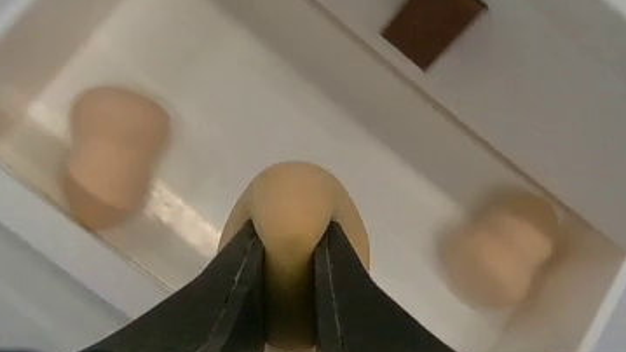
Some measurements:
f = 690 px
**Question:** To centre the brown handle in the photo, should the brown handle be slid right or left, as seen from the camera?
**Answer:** left

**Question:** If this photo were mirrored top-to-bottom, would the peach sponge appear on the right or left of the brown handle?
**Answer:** left

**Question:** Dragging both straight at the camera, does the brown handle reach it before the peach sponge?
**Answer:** no

